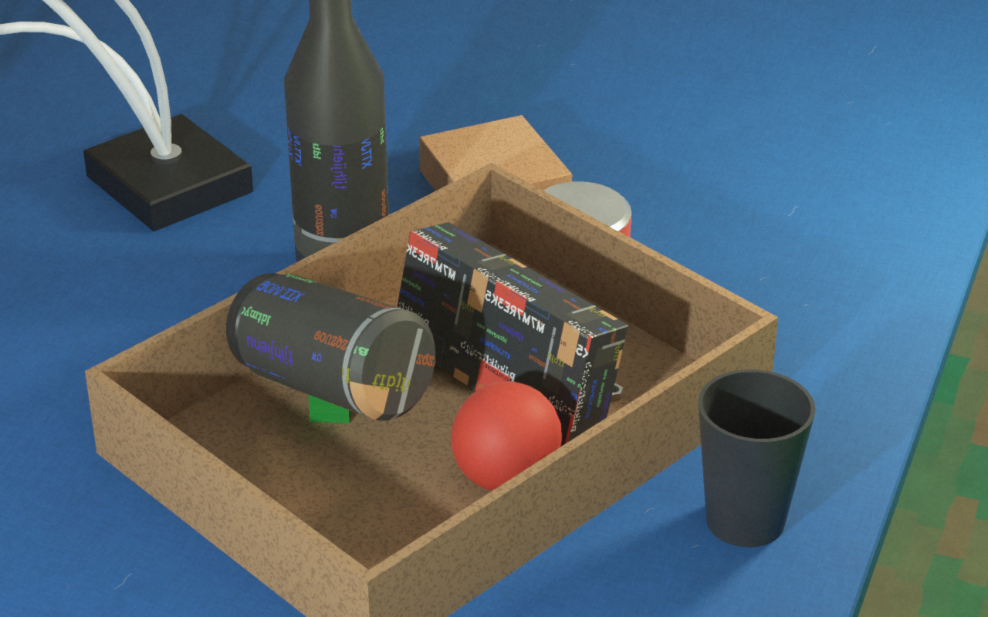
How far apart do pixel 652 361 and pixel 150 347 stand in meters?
0.383

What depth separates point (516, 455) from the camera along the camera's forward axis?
1.405 meters

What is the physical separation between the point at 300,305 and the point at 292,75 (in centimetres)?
19.9

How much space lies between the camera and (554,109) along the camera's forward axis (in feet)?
6.214

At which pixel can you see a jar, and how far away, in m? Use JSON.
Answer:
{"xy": [332, 344], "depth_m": 1.409}

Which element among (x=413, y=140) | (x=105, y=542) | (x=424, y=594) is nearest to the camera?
(x=424, y=594)

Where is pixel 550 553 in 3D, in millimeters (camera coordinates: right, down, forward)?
(39, 168, 1406)

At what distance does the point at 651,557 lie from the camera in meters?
1.402

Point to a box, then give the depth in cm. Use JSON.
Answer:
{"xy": [511, 325], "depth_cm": 149.1}

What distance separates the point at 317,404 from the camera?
150.6cm

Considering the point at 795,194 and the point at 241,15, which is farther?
the point at 241,15

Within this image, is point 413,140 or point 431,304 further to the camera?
point 413,140

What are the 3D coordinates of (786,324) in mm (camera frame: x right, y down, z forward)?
(230, 12, 1622)

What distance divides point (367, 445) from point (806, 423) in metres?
0.330

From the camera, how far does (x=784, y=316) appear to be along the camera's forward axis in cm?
163.0

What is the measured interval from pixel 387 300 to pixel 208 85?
397 millimetres

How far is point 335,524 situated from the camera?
4.677 ft

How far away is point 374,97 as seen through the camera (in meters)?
1.548

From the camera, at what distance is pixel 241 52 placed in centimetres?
198.2
